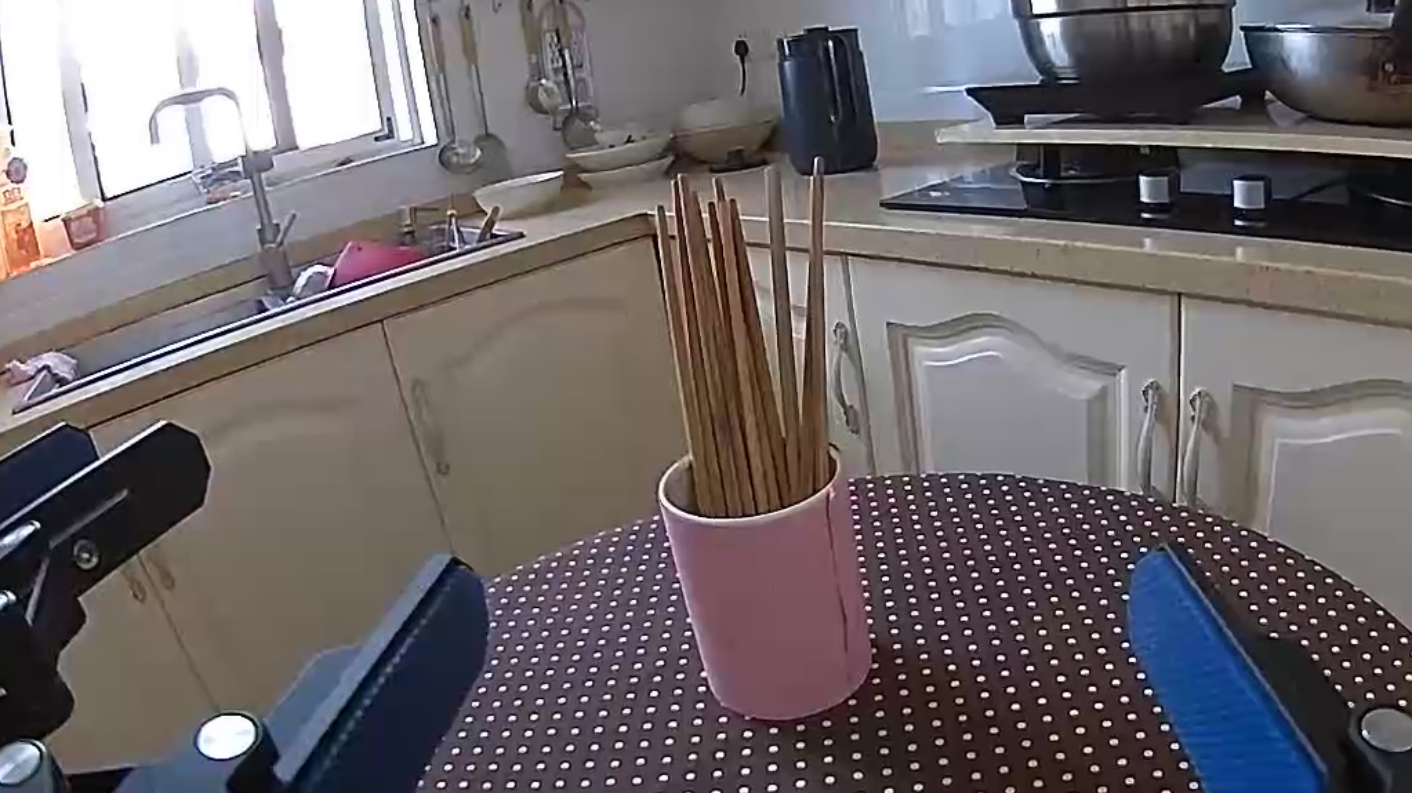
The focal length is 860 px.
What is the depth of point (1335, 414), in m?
0.599
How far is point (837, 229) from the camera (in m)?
0.963
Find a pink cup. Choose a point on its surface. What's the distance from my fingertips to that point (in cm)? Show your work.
Where the fingertips would meet: pixel (818, 555), depth ≈ 12.9 cm
Pink cup: pixel (776, 589), depth ≈ 33.9 cm
Forward = object depth − fingertip depth = 33.9 − 12.9 = 21.0 cm
Right of the fingertips ≈ -1.5 cm
Down from the fingertips ≈ 7.4 cm
Total distance = √(forward² + right² + down²) = √(21.0² + (-1.5)² + 7.4²) = 22.3 cm
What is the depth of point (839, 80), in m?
1.296
